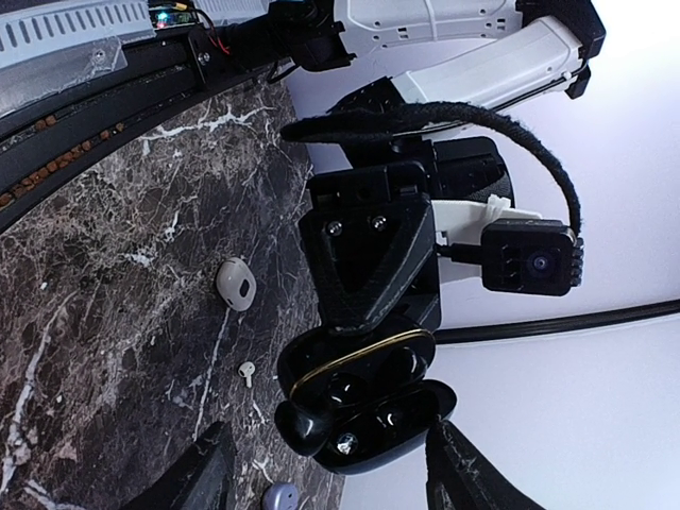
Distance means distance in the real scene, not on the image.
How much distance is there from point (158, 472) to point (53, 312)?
15.4 centimetres

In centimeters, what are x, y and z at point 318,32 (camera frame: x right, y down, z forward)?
(-1.2, -23.1, 32.8)

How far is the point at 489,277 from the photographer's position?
0.578 ft

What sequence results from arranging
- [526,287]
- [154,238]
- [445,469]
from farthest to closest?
1. [154,238]
2. [526,287]
3. [445,469]

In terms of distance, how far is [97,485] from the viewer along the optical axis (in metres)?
0.179

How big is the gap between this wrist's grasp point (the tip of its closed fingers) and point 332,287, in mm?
59

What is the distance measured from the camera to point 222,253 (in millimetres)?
367

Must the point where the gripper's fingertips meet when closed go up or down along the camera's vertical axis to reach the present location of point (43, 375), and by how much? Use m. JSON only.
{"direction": "down", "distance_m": 0.020}

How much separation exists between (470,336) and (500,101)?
0.749 m

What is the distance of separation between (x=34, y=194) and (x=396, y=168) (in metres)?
0.216

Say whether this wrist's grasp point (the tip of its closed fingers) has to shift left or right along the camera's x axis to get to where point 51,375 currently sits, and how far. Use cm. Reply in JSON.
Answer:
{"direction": "left", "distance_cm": 17.1}

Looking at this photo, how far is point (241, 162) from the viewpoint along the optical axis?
41.8 centimetres

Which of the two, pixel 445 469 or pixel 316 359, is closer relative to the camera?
pixel 445 469

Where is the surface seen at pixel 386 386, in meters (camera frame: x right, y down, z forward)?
(0.018, 0.042, 0.112)

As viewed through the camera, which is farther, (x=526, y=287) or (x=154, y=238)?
(x=154, y=238)

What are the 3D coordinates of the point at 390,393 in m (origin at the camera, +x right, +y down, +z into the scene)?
(0.020, 0.045, 0.113)

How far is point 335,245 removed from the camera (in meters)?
0.172

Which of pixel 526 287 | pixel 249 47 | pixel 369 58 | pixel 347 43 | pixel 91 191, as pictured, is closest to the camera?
pixel 526 287

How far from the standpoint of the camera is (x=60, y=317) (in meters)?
0.183

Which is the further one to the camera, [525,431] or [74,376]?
[525,431]

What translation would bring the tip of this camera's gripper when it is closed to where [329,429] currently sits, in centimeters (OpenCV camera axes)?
(0.0, 0.1, 0.8)

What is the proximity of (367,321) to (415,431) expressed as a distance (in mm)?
40

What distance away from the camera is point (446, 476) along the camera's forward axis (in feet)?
0.250

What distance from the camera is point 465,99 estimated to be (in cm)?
25.9

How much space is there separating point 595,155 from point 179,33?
73.3 cm

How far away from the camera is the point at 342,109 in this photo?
0.273 meters

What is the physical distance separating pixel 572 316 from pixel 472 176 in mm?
831
